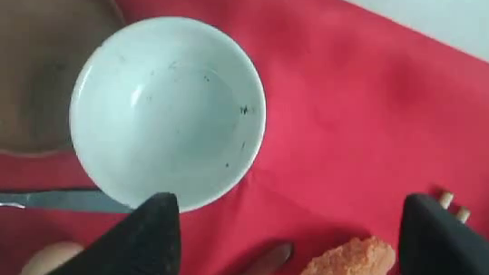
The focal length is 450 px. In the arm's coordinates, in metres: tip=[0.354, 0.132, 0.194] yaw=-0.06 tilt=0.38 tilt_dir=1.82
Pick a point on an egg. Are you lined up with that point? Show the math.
Egg: pixel (51, 257)
Where the gripper would land: (318, 148)
Offset right in the image: about -0.182 m
Offset up in the image: about -0.077 m
Image right, in the arm's axes = (cos(yaw), sin(yaw)) = (cos(-0.06), sin(-0.06)) = (0.998, -0.060)
Image up, in the arm's axes = (-sin(yaw), cos(yaw)) = (0.060, 0.998)
Move = offset right * image right + offset up * image up = -0.182 * (0.998, -0.060) + (-0.077) * (0.060, 0.998) = (-0.186, -0.066) m
New position = tip + move = (0.354, 0.132) + (-0.186, -0.066) = (0.168, 0.066) m
Distance to move = sqrt((-0.186)^2 + (-0.066)^2) = 0.197 m
Lined up (within 0.02 m)? 0.197 >= 0.02, so no
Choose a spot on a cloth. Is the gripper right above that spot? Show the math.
Cloth: pixel (384, 114)
Where the gripper would land: (318, 148)
Offset right in the image: about 0.047 m
Offset up in the image: about 0.026 m
Image right, in the arm's axes = (cos(yaw), sin(yaw)) = (cos(-0.06), sin(-0.06)) = (0.998, -0.060)
Image up, in the arm's axes = (-sin(yaw), cos(yaw)) = (0.060, 0.998)
Move = offset right * image right + offset up * image up = 0.047 * (0.998, -0.060) + 0.026 * (0.060, 0.998) = (0.048, 0.023) m
New position = tip + move = (0.354, 0.132) + (0.048, 0.023) = (0.402, 0.155) m
Distance to move = sqrt(0.048^2 + 0.023^2) = 0.053 m
Lined up (within 0.02 m)? 0.053 >= 0.02, so no
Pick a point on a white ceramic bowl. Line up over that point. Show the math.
White ceramic bowl: pixel (168, 104)
Where the gripper would land: (318, 148)
Offset right in the image: about -0.114 m
Offset up in the image: about 0.029 m
Image right, in the arm's axes = (cos(yaw), sin(yaw)) = (cos(-0.06), sin(-0.06)) = (0.998, -0.060)
Image up, in the arm's axes = (-sin(yaw), cos(yaw)) = (0.060, 0.998)
Move = offset right * image right + offset up * image up = -0.114 * (0.998, -0.060) + 0.029 * (0.060, 0.998) = (-0.112, 0.036) m
New position = tip + move = (0.354, 0.132) + (-0.112, 0.036) = (0.242, 0.168) m
Distance to move = sqrt((-0.112)^2 + 0.036^2) = 0.118 m
Lined up before the move (within 0.02 m)? 0.118 >= 0.02, so no
